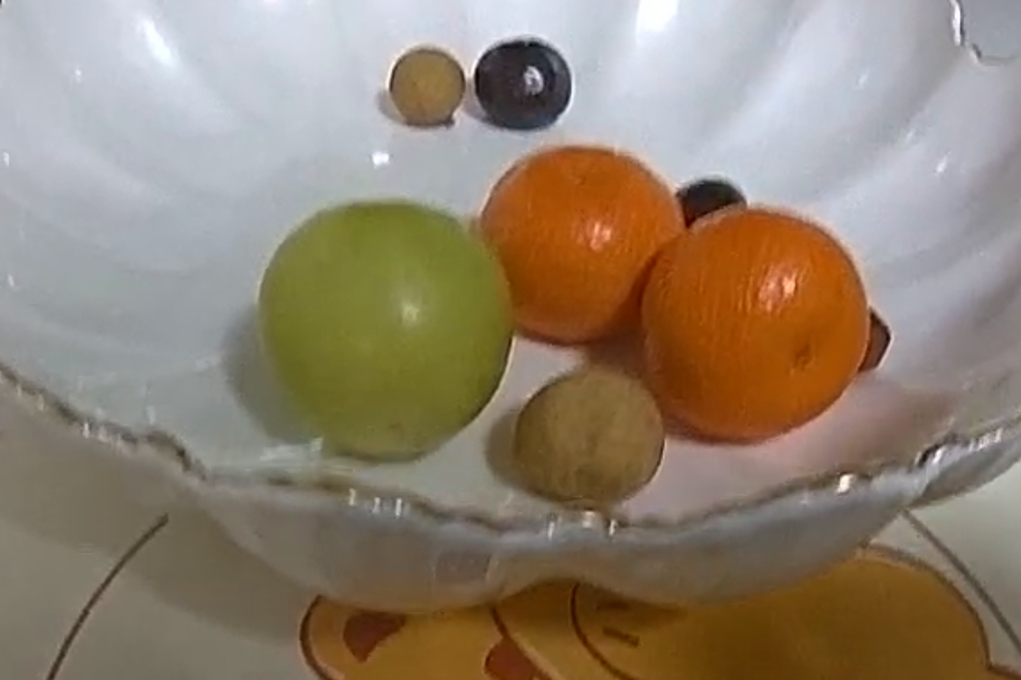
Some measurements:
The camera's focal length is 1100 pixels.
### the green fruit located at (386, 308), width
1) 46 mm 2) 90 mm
1) 46 mm

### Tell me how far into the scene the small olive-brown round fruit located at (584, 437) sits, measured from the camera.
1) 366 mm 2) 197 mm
2) 197 mm

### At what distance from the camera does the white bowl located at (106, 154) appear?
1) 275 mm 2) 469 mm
1) 275 mm

